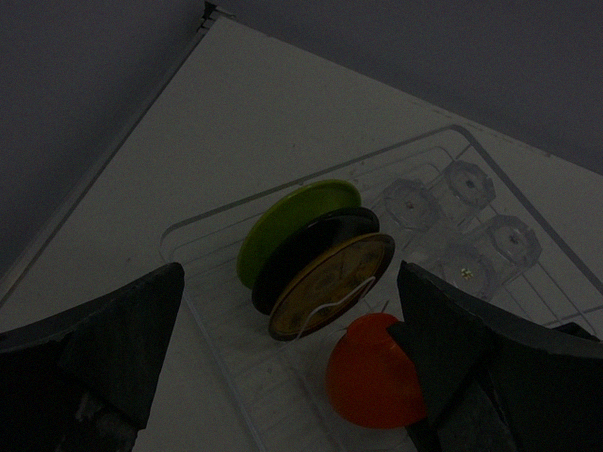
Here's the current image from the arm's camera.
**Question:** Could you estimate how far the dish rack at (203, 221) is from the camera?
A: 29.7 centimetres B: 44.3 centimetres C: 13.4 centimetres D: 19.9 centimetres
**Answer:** B

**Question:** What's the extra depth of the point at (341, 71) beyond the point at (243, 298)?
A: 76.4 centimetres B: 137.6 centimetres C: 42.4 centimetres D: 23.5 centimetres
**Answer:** D

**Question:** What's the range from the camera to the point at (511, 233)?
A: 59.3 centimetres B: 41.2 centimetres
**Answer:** B

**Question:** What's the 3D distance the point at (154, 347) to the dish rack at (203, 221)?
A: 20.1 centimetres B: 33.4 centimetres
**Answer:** B

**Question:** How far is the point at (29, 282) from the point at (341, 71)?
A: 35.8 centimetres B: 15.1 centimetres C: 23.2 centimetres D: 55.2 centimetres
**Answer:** D

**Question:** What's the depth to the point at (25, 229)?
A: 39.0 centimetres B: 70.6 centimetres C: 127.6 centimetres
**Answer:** A

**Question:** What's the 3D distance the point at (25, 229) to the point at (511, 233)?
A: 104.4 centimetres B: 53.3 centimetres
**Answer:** B

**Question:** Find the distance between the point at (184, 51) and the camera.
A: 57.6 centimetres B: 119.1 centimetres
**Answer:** A

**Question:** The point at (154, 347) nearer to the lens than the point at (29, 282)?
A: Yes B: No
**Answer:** A

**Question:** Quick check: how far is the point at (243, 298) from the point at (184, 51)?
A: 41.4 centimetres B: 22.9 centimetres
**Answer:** A

